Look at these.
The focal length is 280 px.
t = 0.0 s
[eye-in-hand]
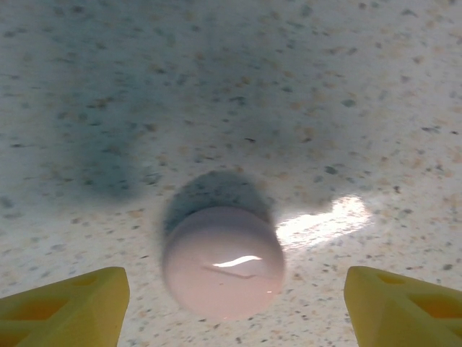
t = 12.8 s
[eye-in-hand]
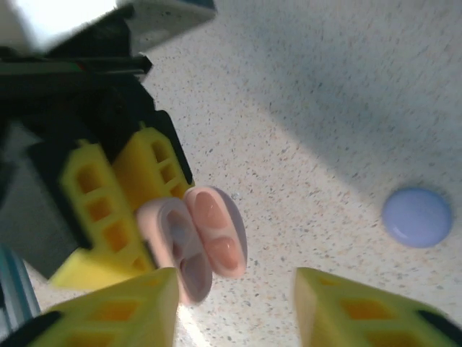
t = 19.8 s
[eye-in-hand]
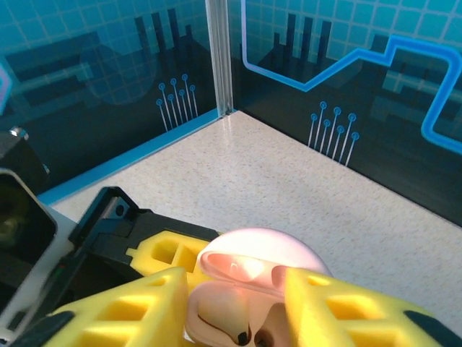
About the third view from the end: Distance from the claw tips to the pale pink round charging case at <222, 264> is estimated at 0.6 inches.
